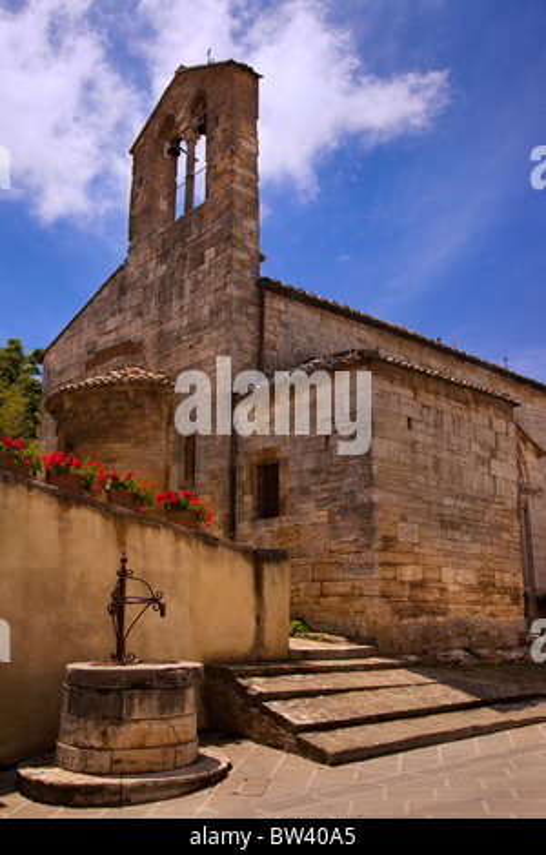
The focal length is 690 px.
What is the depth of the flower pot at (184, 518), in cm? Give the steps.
Edge pixels: (165, 515), (198, 521)
Actual size ~ 35.5 cm
Size in pixels = sqrt((198 - 165)**2 + (521 - 515)**2) = 34 px
Distance from the camera = focal length * actual size / size in pixels = 690 * 35.5 / 34 = 720.4 cm
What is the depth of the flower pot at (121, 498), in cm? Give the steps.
Edge pixels: (106, 494), (136, 503)
Actual size ~ 31.5 cm
Size in pixels = sqrt((136 - 106)**2 + (503 - 494)**2) = 31 px
Distance from the camera = focal length * actual size / size in pixels = 690 * 31.5 / 31 = 701.1 cm
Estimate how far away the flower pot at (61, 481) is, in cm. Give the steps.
Edge pixels: (45, 475), (82, 486)
Actual size ~ 36.2 cm
Size in pixels = sqrt((82 - 45)**2 + (486 - 475)**2) = 39 px
Distance from the camera = focal length * actual size / size in pixels = 690 * 36.2 / 39 = 640.5 cm
